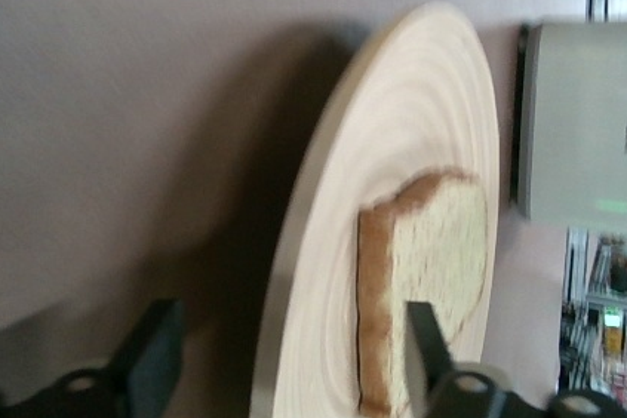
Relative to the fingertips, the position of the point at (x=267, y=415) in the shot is lower.
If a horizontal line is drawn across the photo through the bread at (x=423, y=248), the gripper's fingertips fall below it.
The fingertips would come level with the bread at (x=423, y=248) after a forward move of 0.106 metres.
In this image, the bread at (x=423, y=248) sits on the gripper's right.
